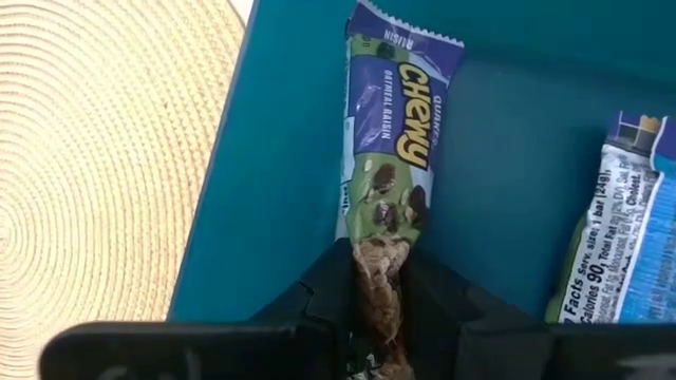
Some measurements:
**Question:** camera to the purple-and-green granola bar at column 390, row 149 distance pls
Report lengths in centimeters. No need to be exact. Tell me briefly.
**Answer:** The purple-and-green granola bar at column 390, row 149 has a depth from the camera of 9cm.

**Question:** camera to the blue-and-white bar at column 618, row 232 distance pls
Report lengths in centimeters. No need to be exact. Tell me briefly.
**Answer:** The blue-and-white bar at column 618, row 232 has a depth from the camera of 9cm.

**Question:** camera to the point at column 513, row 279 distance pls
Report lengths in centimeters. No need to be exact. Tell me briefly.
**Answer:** The point at column 513, row 279 has a depth from the camera of 12cm.

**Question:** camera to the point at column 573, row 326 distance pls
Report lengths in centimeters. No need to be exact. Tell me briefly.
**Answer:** The point at column 573, row 326 has a depth from the camera of 4cm.

